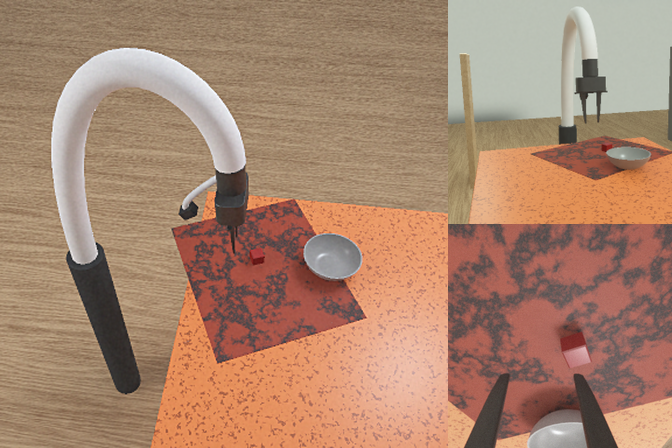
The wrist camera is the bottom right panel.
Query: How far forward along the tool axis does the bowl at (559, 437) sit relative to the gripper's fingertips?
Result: about 105 mm
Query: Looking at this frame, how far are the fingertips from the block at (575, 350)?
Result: about 88 mm
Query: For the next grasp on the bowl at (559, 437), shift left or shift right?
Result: right
